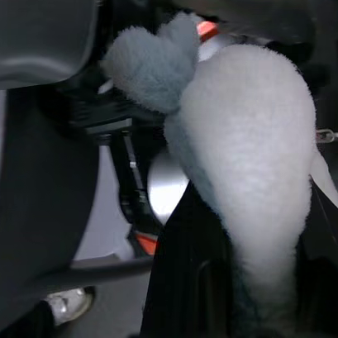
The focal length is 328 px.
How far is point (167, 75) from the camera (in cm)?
6.8
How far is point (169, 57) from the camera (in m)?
0.069
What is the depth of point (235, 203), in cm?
6.3
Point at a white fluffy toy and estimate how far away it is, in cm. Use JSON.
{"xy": [245, 164], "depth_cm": 6.2}
